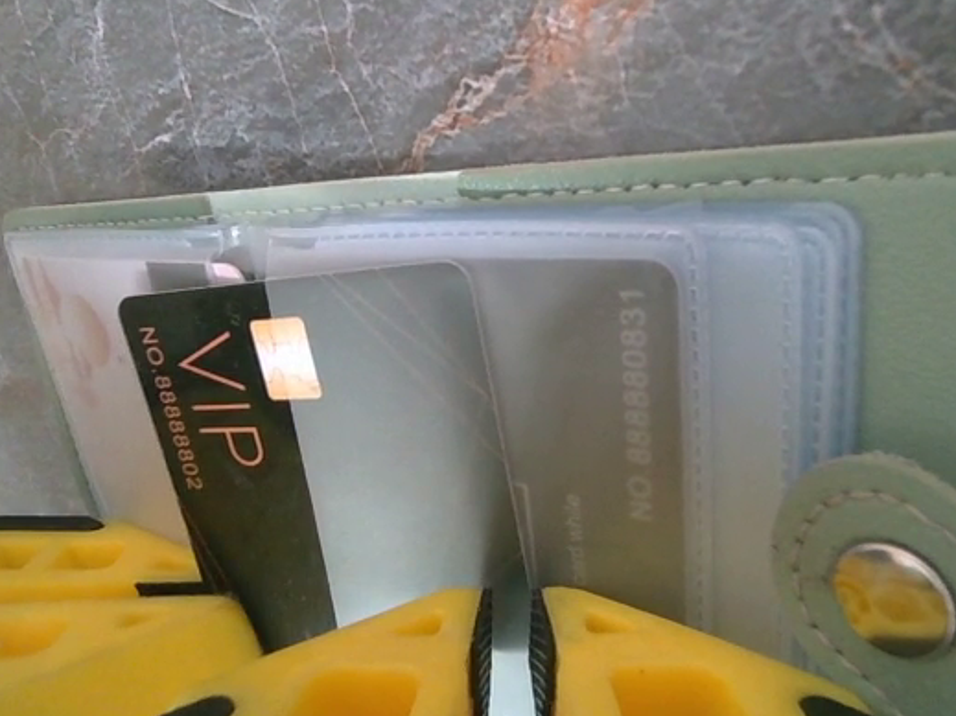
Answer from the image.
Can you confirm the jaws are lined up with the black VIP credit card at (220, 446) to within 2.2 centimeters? No.
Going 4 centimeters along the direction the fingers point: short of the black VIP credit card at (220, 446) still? No.
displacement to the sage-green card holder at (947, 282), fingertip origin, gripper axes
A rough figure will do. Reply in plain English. I can touch the sage-green card holder with my fingertips by moving 4 centimeters right, 5 centimeters up and 1 centimeter back.
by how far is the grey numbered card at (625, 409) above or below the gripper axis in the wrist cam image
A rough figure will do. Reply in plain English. Aligning the fingers with the grey numbered card at (625, 409), as seen in the wrist camera, takes a vertical move of 3 centimeters up.
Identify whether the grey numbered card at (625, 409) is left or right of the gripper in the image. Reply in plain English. Compared with the jaws, the grey numbered card at (625, 409) is off to the right.
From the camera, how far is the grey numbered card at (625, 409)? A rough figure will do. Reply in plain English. The grey numbered card at (625, 409) lies at roughly 8 centimeters from the camera.
